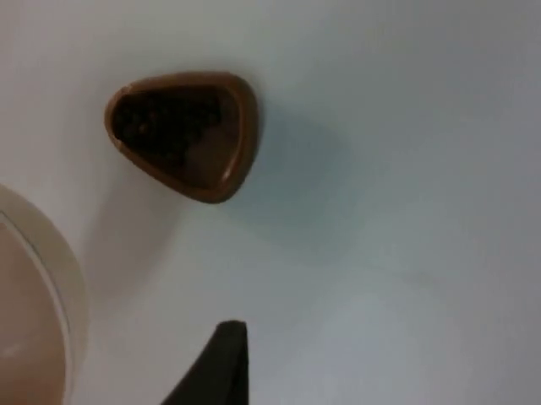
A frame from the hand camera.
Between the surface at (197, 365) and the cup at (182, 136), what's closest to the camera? surface at (197, 365)
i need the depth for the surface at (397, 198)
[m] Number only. 0.306
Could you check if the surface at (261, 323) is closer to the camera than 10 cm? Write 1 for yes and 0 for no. 0
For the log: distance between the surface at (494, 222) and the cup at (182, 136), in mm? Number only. 190
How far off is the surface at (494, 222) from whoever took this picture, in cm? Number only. 29.7
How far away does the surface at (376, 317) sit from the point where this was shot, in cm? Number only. 31.2
